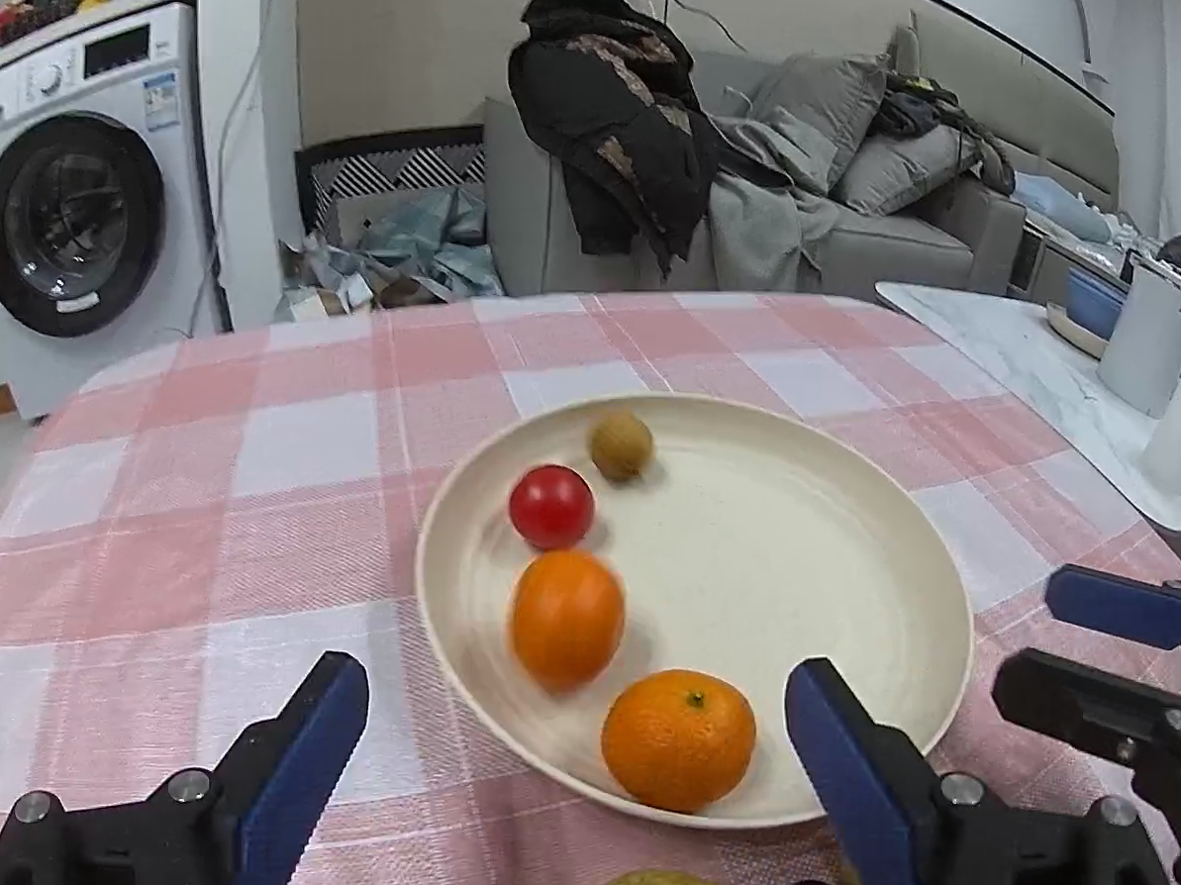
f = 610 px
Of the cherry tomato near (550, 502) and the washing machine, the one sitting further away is the washing machine.
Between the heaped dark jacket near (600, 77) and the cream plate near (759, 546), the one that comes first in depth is the cream plate.
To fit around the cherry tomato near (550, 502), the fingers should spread 0.030 m.
